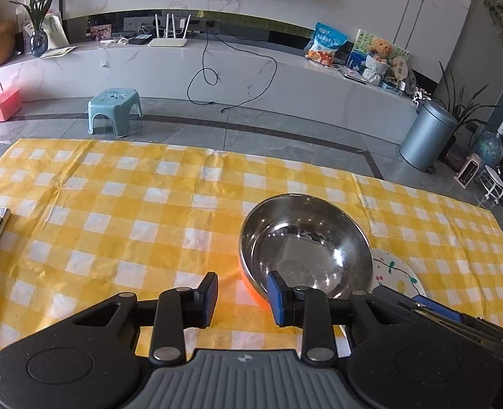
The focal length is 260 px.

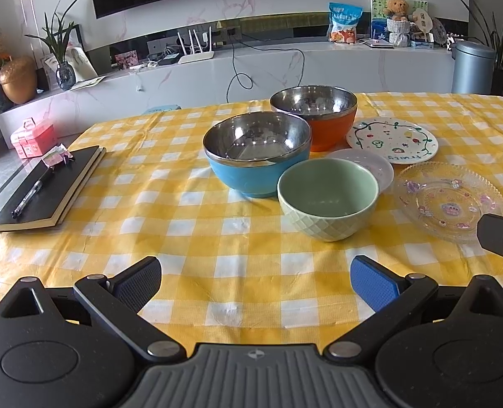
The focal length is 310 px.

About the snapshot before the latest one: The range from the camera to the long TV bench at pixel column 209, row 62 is 121.3 cm.
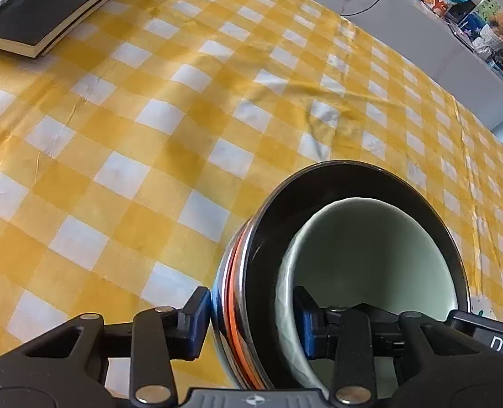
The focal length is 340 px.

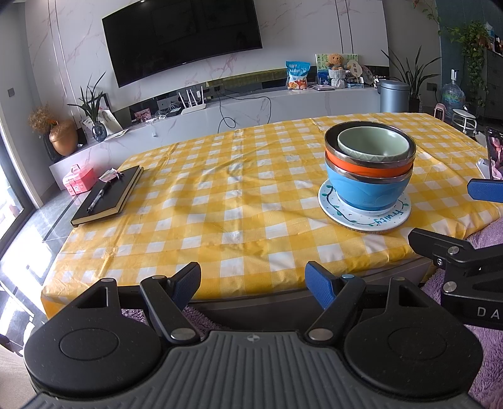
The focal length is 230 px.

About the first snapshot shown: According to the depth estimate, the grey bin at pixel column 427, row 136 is 127.8 cm from the camera.
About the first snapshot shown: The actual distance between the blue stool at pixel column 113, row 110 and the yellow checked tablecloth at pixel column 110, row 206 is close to 88.1 cm.
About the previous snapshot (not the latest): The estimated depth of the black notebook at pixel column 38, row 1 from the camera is 23.8 cm.
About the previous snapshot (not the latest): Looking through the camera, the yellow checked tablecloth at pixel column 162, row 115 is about 25.7 cm away.
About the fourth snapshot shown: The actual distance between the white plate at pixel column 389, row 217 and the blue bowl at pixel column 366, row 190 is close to 7.5 cm.
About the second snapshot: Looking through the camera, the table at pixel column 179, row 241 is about 33.9 cm away.
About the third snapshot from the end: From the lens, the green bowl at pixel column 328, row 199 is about 33.7 cm away.
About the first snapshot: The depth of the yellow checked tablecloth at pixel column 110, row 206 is 30.2 cm.
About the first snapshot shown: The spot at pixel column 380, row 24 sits 119.5 cm from the camera.
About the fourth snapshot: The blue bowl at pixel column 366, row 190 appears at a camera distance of 26.7 cm.
